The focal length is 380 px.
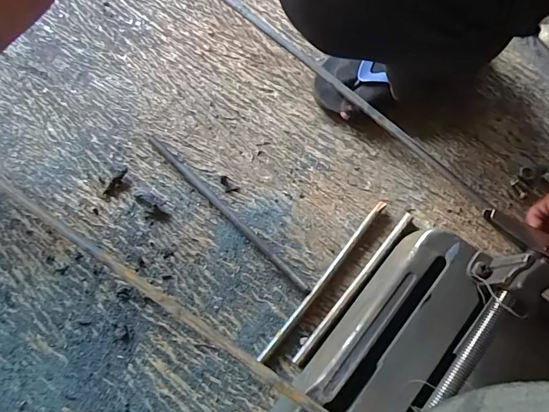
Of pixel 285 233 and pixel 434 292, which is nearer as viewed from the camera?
pixel 434 292

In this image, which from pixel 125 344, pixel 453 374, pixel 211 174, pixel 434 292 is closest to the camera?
pixel 453 374

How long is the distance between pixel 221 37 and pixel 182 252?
13.07 inches

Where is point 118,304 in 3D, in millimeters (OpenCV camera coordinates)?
(-198, 124, 471)

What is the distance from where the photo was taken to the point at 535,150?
0.527 meters

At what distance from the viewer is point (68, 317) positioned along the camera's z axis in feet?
1.538

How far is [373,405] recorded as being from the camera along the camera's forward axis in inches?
14.98

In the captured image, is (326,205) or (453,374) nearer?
(453,374)

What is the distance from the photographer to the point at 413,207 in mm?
505

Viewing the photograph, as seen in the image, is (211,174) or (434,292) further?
(211,174)

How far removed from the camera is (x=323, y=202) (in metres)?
0.508

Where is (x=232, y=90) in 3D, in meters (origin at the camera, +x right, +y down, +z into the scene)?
(-0.061, -0.170, 0.552)

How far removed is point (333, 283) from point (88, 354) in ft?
1.039

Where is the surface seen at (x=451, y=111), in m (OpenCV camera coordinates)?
(0.249, -0.134, 0.541)

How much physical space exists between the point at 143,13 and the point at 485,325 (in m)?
0.620

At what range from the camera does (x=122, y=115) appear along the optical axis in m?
0.538

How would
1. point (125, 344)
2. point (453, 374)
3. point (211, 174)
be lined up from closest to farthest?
point (453, 374)
point (125, 344)
point (211, 174)

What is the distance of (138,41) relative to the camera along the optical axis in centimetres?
57.1

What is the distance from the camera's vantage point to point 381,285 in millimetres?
429

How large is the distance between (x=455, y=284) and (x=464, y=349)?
0.070 m

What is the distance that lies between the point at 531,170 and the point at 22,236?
0.685 m

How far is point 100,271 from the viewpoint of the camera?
1.590 ft

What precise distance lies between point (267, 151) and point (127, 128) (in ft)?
0.665
